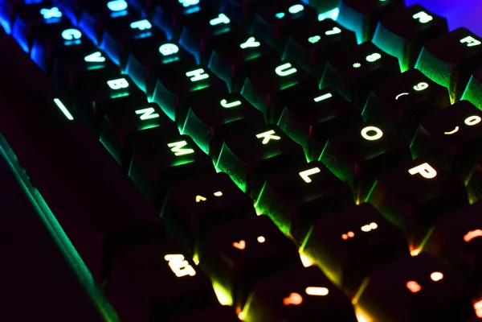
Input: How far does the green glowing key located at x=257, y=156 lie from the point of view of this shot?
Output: About 15.8 centimeters.
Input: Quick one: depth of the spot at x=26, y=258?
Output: 14.9 centimeters from the camera.
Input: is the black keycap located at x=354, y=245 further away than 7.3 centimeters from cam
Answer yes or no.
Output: yes
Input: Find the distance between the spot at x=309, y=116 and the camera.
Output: 16.5 centimeters or so.
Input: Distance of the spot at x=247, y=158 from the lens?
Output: Somewhere near 15.7 centimeters.
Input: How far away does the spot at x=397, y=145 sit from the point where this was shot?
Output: I'd say 15.8 centimeters.
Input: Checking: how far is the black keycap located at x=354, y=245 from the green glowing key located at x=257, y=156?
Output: About 2.7 centimeters, straight-line.
